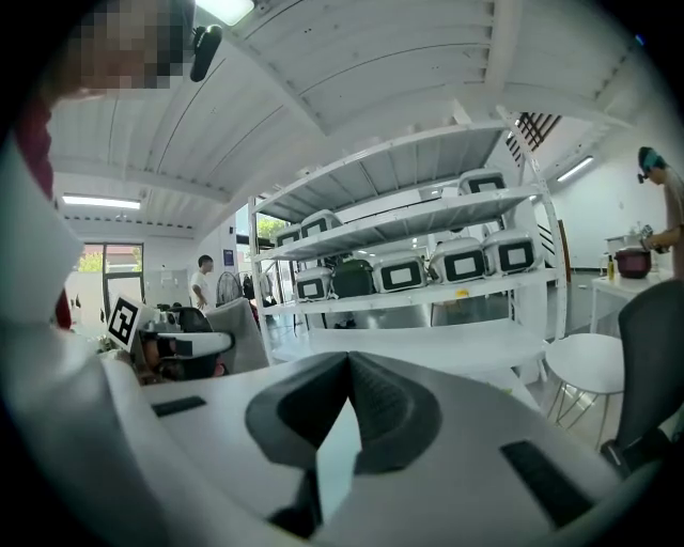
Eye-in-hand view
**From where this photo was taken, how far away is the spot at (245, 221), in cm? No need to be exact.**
448 cm

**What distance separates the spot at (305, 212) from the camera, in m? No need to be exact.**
1.53 m

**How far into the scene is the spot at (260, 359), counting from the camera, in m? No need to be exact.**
0.19 m

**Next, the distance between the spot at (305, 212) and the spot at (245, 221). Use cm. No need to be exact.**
420 cm

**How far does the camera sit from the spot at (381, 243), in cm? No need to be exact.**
142 cm

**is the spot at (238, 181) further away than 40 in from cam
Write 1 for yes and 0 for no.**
1

